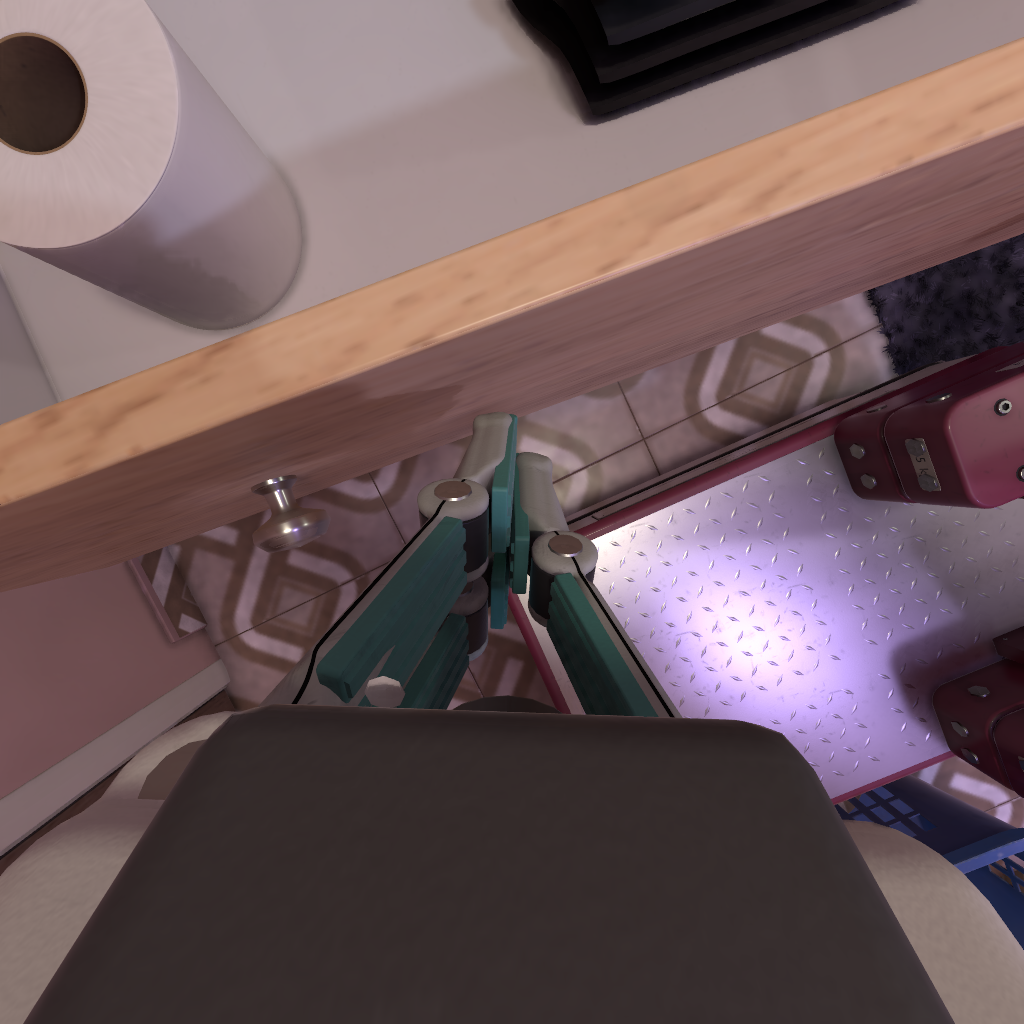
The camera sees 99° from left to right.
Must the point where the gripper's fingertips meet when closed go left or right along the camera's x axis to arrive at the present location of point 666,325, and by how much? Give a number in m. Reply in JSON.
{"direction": "right", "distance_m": 0.061}

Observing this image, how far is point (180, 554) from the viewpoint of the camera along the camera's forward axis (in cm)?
84.7

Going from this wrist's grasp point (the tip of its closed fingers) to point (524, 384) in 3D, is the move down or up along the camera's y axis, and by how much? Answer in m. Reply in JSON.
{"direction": "up", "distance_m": 0.052}

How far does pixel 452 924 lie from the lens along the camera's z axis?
1.5 cm

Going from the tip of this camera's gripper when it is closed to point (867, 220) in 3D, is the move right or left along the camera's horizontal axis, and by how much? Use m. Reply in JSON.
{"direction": "right", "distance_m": 0.104}

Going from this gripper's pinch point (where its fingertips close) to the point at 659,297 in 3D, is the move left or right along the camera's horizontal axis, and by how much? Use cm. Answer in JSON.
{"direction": "right", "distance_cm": 4.4}

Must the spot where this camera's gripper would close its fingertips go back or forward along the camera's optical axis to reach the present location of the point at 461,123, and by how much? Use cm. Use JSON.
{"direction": "forward", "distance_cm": 12.2}

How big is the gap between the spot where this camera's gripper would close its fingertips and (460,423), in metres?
0.112

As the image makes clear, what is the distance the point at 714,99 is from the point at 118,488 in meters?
0.354

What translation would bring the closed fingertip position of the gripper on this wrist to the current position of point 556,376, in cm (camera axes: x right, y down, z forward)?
(2.0, -5.8, 6.3)

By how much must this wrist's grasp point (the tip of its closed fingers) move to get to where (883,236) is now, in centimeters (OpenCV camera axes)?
(13.2, -9.4, 2.1)

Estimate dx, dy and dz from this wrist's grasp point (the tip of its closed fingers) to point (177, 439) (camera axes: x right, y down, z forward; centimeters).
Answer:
(-7.9, -1.4, -3.0)

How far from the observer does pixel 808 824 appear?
19 mm

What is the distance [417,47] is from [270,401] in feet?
0.937

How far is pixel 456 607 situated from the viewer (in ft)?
0.323

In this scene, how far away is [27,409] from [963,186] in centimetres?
43.1

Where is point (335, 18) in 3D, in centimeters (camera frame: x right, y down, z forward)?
(-10.2, -28.4, 25.0)

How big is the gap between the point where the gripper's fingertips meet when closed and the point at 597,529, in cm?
48.8

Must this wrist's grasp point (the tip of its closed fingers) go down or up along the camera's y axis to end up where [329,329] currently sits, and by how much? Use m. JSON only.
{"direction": "up", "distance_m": 0.038}

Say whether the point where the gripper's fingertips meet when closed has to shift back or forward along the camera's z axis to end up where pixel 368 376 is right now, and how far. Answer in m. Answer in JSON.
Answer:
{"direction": "back", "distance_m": 0.027}
